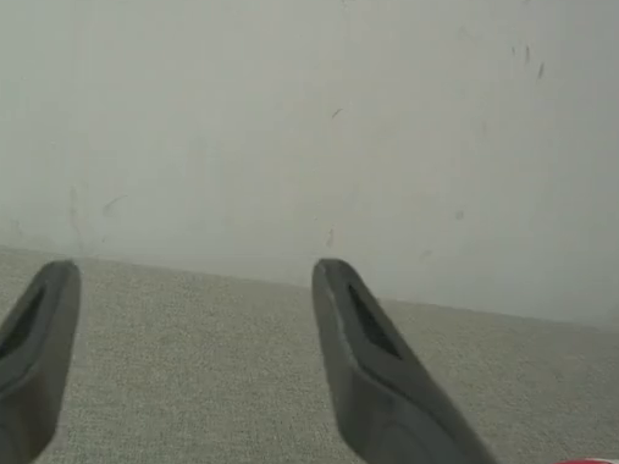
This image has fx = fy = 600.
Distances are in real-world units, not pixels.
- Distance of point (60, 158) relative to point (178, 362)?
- About 29.7 centimetres apart.
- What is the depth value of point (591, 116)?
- 61.7 centimetres, roughly.
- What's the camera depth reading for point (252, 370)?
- Maybe 35.5 centimetres.
